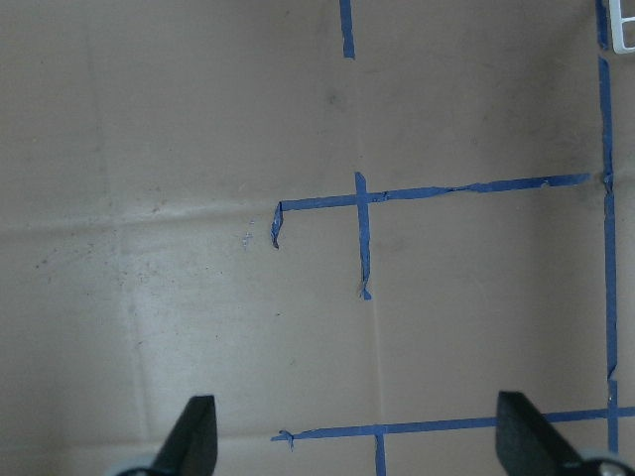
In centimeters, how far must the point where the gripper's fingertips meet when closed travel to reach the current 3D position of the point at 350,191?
31.5

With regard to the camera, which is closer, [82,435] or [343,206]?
[343,206]

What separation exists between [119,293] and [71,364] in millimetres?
95

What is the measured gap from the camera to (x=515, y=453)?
13.2cm

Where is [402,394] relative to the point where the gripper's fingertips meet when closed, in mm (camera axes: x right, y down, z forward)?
(74, 104, 317)

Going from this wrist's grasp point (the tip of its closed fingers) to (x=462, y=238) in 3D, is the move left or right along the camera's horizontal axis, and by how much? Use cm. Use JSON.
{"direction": "right", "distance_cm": 13.0}

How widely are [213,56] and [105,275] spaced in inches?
9.69

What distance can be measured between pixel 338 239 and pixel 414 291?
92 mm

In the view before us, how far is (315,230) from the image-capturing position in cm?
46.2

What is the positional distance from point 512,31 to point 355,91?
6.20 inches

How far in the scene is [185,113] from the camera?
1.489ft

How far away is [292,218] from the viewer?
1.514ft

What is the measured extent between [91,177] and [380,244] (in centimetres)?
29.8

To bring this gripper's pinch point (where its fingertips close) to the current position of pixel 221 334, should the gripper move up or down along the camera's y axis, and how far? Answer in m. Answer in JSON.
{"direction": "down", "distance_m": 0.042}

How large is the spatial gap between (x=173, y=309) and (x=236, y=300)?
6.7 cm

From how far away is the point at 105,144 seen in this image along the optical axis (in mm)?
459

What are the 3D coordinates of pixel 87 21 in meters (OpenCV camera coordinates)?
(-0.226, -0.211, 0.447)

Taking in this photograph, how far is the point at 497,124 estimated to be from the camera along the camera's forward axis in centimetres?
44.5

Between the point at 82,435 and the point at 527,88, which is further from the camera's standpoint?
the point at 82,435

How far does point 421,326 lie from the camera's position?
46.9 cm

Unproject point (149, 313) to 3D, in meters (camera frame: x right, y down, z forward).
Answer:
(-0.176, 0.078, 0.477)

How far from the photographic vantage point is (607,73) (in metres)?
0.436

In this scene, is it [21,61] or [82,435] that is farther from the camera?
[82,435]

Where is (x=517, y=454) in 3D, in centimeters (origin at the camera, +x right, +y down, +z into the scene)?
(5.6, 6.1, 13.0)

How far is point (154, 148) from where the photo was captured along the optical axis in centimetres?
45.9
